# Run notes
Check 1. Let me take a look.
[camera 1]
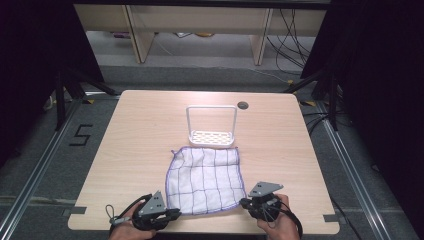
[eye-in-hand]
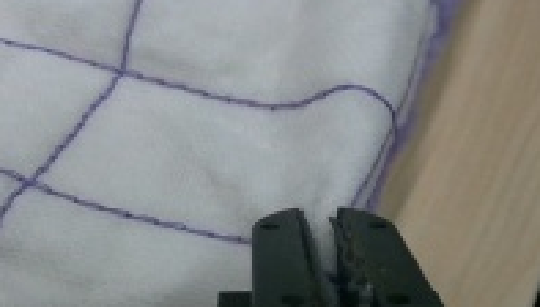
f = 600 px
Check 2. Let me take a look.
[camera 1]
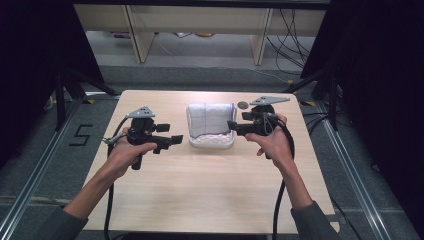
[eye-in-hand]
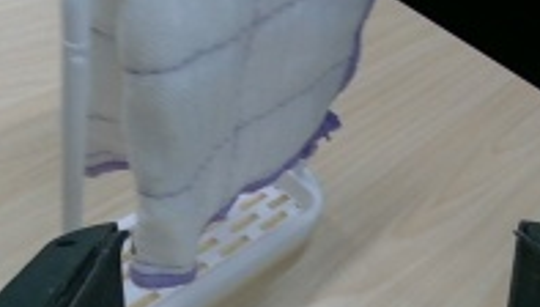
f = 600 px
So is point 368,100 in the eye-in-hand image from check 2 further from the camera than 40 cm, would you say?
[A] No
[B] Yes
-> B
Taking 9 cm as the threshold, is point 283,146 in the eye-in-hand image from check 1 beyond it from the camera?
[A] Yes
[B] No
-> A
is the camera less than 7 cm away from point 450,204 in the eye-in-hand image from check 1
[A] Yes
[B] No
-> B
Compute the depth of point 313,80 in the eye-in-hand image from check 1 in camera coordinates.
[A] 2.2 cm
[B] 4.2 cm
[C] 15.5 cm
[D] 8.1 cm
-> C
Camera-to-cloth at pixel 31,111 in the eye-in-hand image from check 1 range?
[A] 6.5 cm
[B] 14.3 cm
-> B
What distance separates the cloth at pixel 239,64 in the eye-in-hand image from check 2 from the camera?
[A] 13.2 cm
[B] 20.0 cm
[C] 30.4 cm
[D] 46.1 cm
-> B
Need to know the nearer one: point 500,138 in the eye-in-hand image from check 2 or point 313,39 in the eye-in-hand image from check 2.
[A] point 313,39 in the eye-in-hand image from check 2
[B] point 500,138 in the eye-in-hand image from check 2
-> A
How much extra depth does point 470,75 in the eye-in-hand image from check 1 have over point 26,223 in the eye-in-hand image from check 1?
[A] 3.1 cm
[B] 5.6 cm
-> B
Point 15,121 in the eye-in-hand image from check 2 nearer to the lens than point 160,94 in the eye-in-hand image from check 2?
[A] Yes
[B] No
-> B
